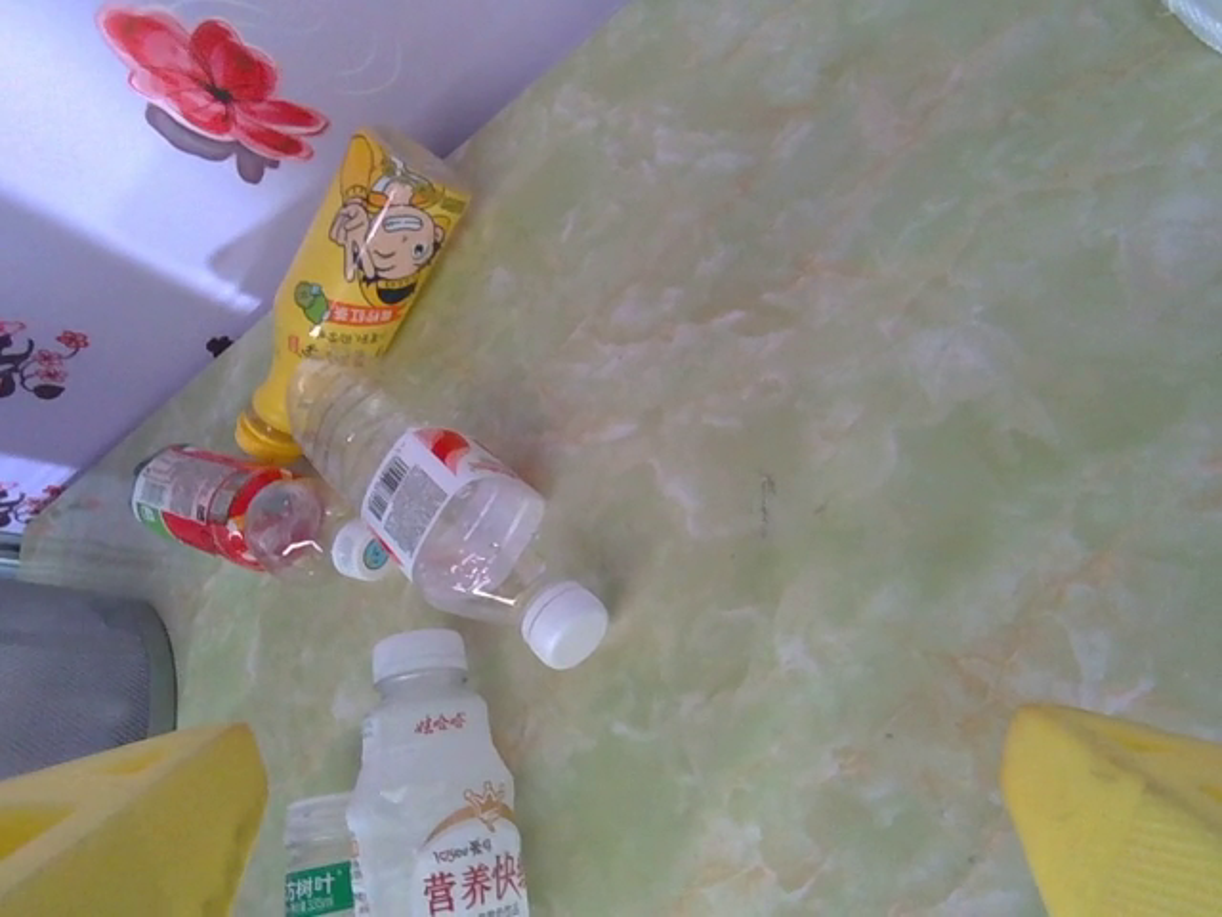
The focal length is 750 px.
Which side edge of the image, left or right, would the yellow bottle seen at (392,209) reach if pushed sideways along the longest route out?
=> Right.
If this photo were placed immediately to the right of another photo, would the yellow bottle seen at (392,209) be closer to the join than to this photo's outer edge?
=> Yes.
